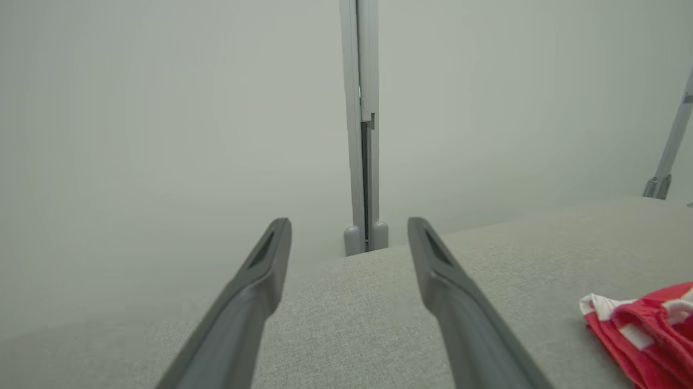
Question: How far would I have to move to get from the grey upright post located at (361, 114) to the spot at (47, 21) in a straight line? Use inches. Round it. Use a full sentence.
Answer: The straight-line distance between the grey upright post located at (361, 114) and the spot at (47, 21) is 21 inches.

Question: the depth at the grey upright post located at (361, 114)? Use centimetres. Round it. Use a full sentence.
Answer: The z-distance from the camera to the grey upright post located at (361, 114) is 64 centimetres.

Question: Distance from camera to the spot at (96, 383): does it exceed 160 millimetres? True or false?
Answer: True

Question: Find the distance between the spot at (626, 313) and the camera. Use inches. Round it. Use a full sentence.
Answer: The depth of the spot at (626, 313) is 8 inches.

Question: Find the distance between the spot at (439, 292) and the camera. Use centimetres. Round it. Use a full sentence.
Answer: The spot at (439, 292) lies at roughly 8 centimetres from the camera.

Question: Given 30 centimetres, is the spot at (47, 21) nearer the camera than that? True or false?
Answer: False

